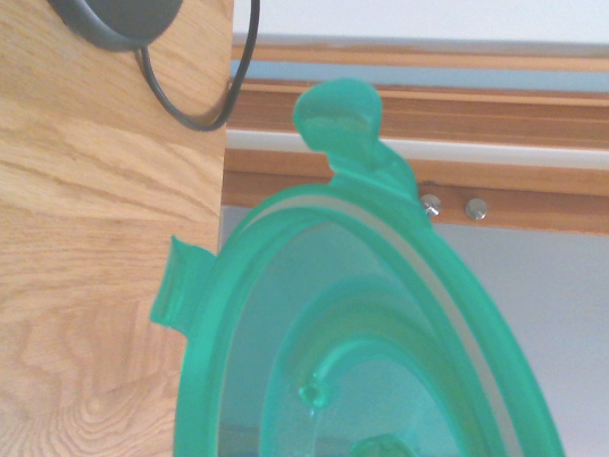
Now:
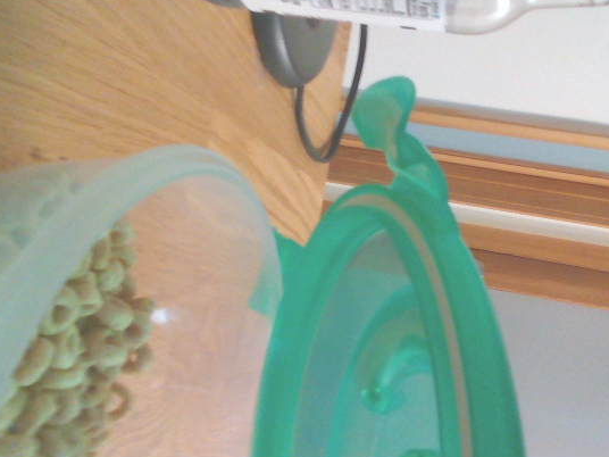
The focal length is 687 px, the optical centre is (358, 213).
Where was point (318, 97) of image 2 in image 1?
[187, 54]
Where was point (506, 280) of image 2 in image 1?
[510, 215]
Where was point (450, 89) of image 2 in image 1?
[392, 25]
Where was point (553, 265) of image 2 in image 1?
[559, 195]
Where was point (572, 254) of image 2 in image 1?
[576, 182]
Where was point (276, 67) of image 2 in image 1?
[90, 30]
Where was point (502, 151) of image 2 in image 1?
[490, 82]
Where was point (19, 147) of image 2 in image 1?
out of view
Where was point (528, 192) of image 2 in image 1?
[523, 123]
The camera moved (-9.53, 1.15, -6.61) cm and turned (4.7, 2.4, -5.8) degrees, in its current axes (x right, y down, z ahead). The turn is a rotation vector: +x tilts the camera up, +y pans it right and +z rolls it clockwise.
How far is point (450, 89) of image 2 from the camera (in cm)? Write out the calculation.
In image 1: (392, 25)
Lens distortion: small
With the camera's turn undone = (392, 25) rotated by (-4.7, -2.4, 5.8) degrees = (378, 87)
Shift in x = 378 - 450 = -72 px
Pixels from centre = 378 - 358 = 20 px
Depth = (focal length × move right - pixels from centre × move ahead) / shift = (687 × (-9.53) - 20 × (-6.61)) / (-72) = (-6547.11 - (-132.2)) / (-72) = -6414.91 / (-72) = 89.1 cm
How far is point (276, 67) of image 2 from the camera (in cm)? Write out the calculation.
In image 1: (90, 30)
Lens distortion: small
With the camera's turn undone = (90, 30) rotated by (-4.7, -2.4, 5.8) degrees = (79, 59)
Shift in x = 79 - 276 = -197 px
Pixels from centre = 79 - 358 = -279 px
Depth = (focal length × move right - pixels from centre × move ahead) / shift = (687 × (-9.53) - (-279) × (-6.61)) / (-197) = (-6547.11 - 1844.19) / (-197) = -8391.3 / (-197) = 42.6 cm
